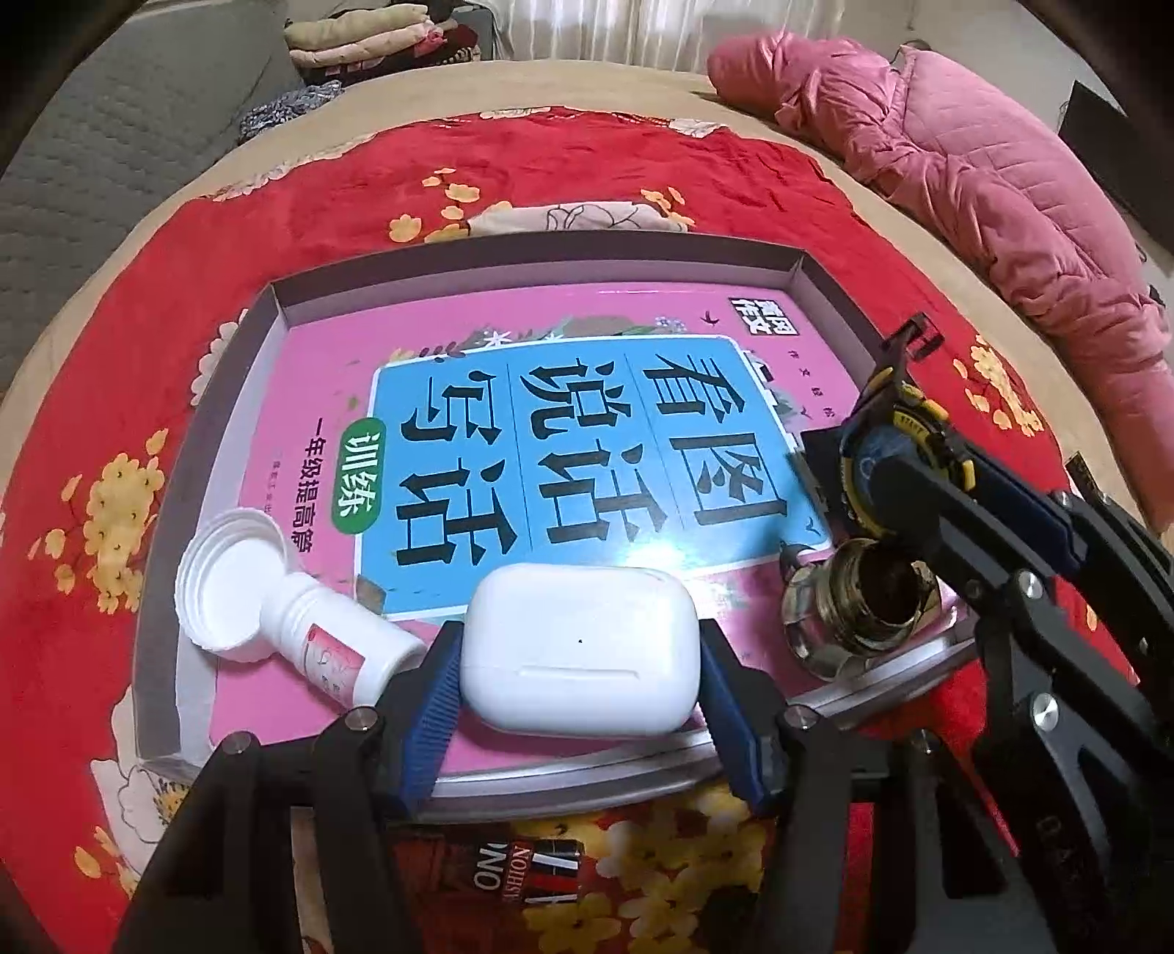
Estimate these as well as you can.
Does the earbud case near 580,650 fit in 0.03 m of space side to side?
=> nope
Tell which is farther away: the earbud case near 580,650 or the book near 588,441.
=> book
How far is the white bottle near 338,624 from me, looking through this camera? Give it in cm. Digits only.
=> 10.2
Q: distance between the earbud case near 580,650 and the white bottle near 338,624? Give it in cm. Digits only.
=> 6.3
